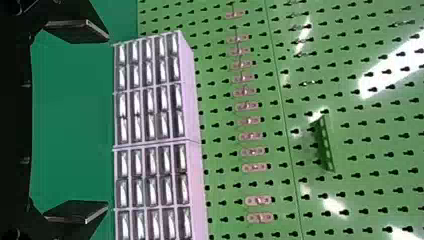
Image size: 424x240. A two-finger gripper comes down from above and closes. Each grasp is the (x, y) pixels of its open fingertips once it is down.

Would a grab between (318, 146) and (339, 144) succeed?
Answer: Yes

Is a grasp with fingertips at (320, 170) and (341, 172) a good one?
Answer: No

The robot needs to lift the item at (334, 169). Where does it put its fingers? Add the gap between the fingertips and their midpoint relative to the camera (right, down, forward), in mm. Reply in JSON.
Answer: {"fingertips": [[317, 149], [341, 146]], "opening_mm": 66, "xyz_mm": [332, 75, 612]}

